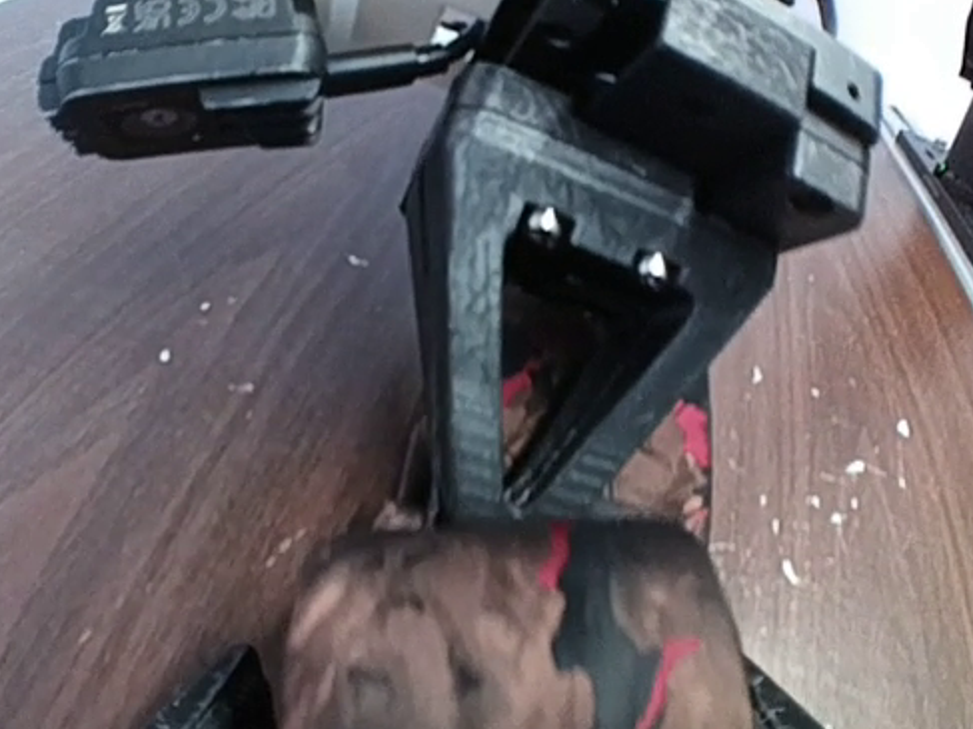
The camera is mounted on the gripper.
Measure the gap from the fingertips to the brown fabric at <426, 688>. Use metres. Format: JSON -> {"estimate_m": 0.037}
